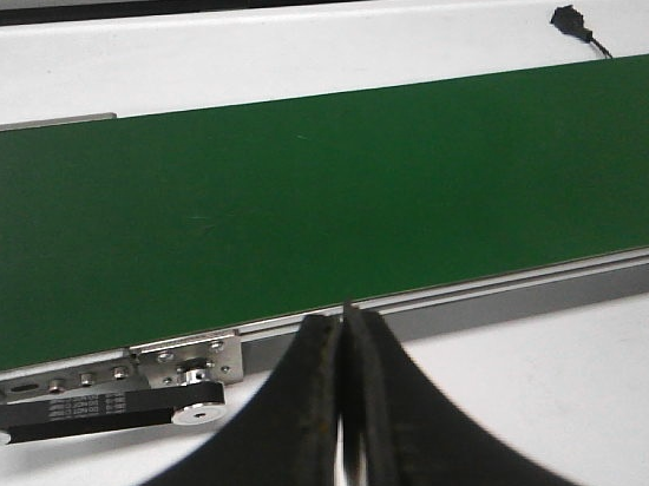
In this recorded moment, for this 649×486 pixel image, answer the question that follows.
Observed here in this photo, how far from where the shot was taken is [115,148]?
1.135 feet

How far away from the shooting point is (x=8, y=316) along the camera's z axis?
0.947 ft

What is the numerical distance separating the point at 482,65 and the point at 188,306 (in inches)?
13.91

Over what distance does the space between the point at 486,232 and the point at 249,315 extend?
0.142 meters

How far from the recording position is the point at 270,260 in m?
0.313

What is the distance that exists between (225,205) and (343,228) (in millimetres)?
68

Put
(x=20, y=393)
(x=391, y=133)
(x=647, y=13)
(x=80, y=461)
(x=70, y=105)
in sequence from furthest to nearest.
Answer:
(x=647, y=13), (x=70, y=105), (x=391, y=133), (x=80, y=461), (x=20, y=393)

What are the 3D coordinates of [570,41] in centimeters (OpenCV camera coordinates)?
(23.0, -18.8, 53.1)

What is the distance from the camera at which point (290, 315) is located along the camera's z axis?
29.7 centimetres

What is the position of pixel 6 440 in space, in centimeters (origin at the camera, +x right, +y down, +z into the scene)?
(-14.5, 9.0, 27.4)

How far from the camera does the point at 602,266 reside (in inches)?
13.08

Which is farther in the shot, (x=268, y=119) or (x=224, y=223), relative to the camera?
(x=268, y=119)

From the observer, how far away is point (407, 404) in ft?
0.265

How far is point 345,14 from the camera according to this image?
0.533 m

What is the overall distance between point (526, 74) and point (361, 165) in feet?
0.480

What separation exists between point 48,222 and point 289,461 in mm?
291

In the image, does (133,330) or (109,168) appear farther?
(109,168)

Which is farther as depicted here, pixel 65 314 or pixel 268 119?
pixel 268 119

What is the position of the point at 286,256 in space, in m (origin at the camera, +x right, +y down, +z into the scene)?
(-0.021, 0.007, 0.315)

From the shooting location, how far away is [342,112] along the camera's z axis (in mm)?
371

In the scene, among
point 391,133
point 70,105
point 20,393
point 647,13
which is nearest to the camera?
point 20,393

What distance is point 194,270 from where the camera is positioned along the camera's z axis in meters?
0.307

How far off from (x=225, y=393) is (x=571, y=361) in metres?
0.214
